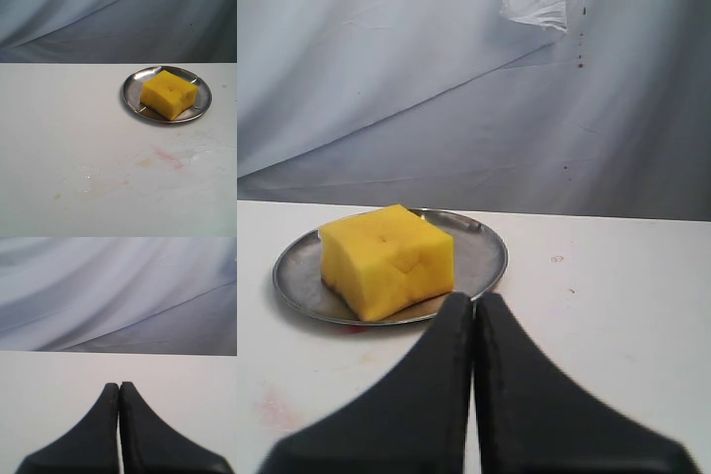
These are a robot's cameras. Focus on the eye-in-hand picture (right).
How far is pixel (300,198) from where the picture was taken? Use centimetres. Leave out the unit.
126.8
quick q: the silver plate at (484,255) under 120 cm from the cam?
Yes
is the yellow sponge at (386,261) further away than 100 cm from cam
No
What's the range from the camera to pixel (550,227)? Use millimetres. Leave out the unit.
675
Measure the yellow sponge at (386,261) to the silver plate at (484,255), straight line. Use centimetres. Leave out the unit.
14.9
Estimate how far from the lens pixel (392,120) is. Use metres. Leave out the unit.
1.168
